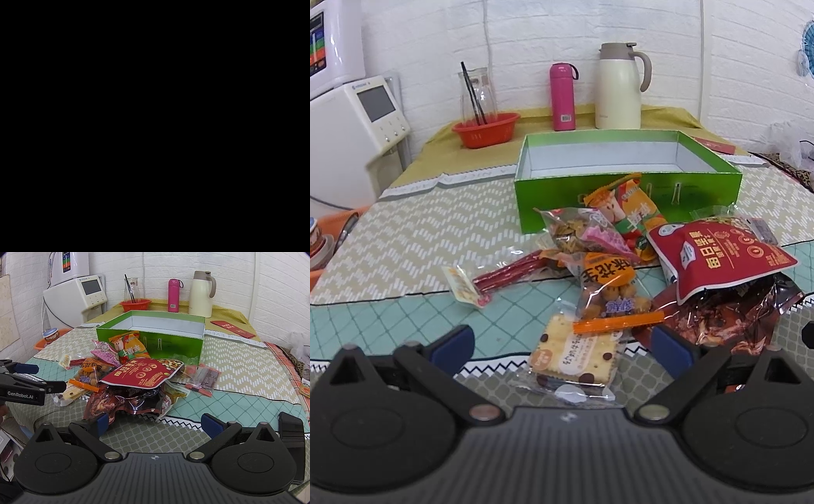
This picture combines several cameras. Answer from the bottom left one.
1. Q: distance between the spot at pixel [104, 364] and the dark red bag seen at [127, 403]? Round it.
Approximately 0.13 m
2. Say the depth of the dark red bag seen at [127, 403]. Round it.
Approximately 0.19 m
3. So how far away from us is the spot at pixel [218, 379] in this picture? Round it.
Approximately 0.29 m
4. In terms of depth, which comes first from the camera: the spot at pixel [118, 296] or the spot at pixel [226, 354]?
The spot at pixel [226, 354]
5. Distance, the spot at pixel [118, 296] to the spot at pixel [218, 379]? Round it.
Approximately 0.89 m
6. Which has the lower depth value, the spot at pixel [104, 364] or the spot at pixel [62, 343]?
The spot at pixel [104, 364]
